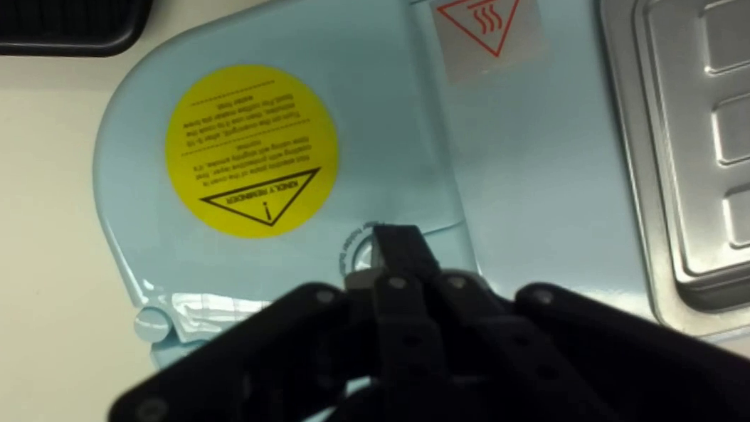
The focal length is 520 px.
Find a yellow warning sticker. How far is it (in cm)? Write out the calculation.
Pixel: (252, 150)
Edges: (251, 65), (251, 237)
Size in the image = 237 - 65 = 172 px
Real size: about 6.3 cm
Distance from the camera = focal length * real size / size in the image = 520 * 6.3 / 172 = 19.0 cm
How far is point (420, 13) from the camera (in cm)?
18.1
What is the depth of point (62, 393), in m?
0.470
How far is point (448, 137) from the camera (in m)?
0.191
